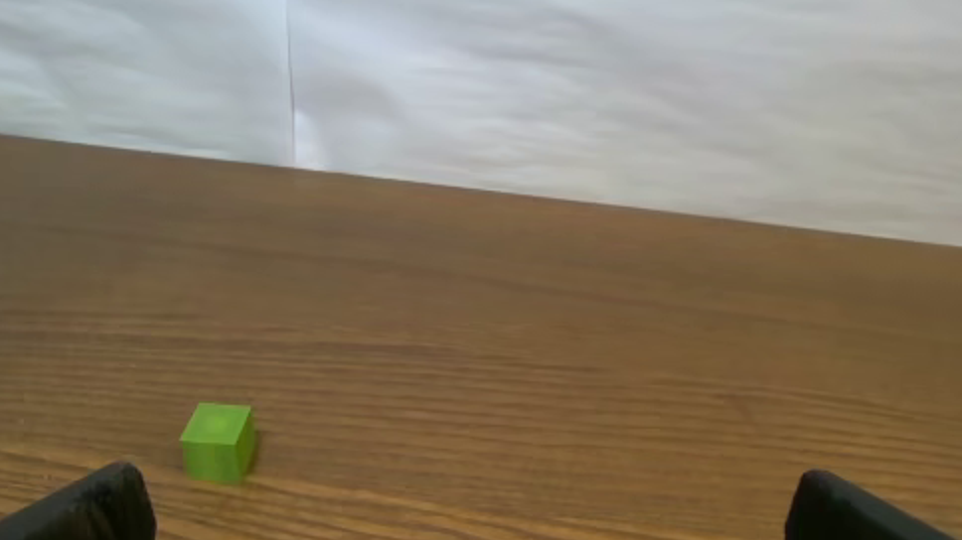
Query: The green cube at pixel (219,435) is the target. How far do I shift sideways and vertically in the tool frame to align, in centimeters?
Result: Left 12.1 centimeters / down 12.8 centimeters.
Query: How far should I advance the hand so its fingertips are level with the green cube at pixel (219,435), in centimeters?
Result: Approx. 16.7 centimeters.
